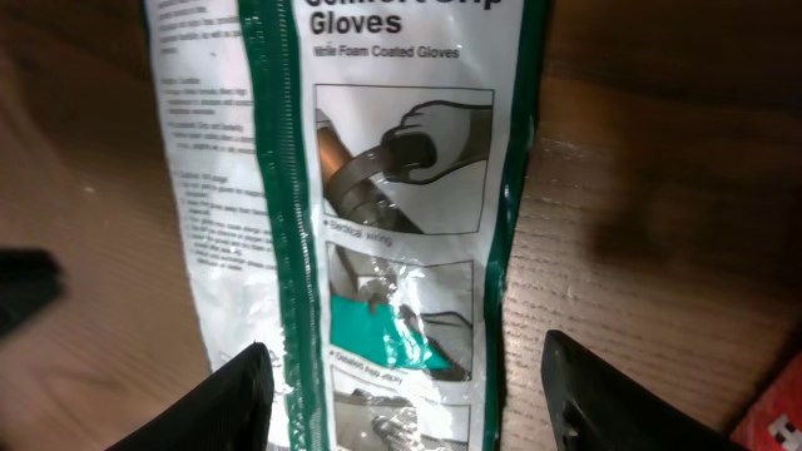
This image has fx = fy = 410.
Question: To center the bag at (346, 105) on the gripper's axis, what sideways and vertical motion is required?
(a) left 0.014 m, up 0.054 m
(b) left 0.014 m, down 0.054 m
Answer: (a) left 0.014 m, up 0.054 m

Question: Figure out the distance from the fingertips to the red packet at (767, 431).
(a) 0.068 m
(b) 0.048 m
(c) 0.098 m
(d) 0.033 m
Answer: (c) 0.098 m

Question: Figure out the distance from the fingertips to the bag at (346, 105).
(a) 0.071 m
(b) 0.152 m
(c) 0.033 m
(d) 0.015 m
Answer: (a) 0.071 m

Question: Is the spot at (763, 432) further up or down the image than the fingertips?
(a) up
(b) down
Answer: (b) down

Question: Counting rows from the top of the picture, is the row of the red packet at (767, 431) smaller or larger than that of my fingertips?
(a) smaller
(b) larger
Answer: (b) larger

